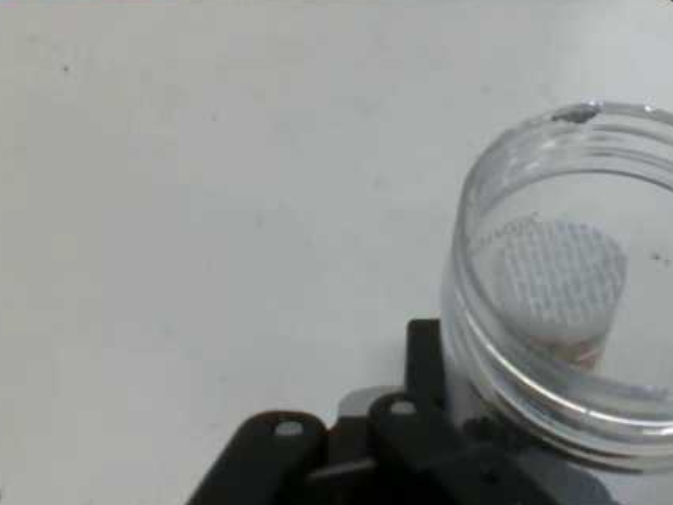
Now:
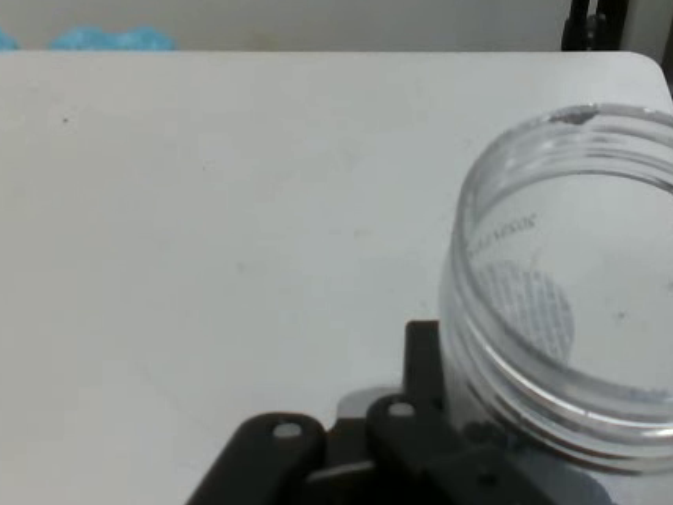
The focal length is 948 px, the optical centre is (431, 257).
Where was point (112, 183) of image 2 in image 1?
[119, 136]
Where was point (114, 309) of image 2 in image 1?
[129, 267]
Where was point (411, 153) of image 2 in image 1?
[428, 102]
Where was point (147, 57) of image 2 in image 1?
[147, 3]
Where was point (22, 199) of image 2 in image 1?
[26, 153]
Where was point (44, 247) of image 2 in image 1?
[52, 204]
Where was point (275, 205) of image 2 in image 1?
[291, 157]
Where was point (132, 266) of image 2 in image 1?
[145, 223]
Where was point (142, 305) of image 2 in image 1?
[158, 263]
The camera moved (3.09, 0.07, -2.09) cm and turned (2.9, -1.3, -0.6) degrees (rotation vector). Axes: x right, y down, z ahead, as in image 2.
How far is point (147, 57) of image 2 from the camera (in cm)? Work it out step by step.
Same point in image 1: (147, 3)
Lens distortion: small
Without the rotation = (147, 3) rotated by (-2.9, 1.3, 0.6) degrees = (176, 52)
Parallax in x = 176 - 147 = 29 px
Pixels from centre = 176 - 431 = -255 px
Depth = (focal length * move right - pixels from centre * move ahead) / parallax = (948 * 3.09 - (-255) * (-2.09)) / 29 = (2929.32 - 532.95) / 29 = 2396.37 / 29 = 82.6 cm
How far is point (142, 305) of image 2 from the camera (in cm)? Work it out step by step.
Same point in image 1: (158, 263)
Lens distortion: small
Without the rotation = (158, 263) rotated by (-2.9, 1.3, 0.6) degrees = (180, 308)
Parallax in x = 180 - 142 = 38 px
Pixels from centre = 180 - 431 = -251 px
Depth = (focal length * move right - pixels from centre * move ahead) / parallax = (948 * 3.09 - (-251) * (-2.09)) / 38 = (2929.32 - 524.59) / 38 = 2404.73 / 38 = 63.3 cm
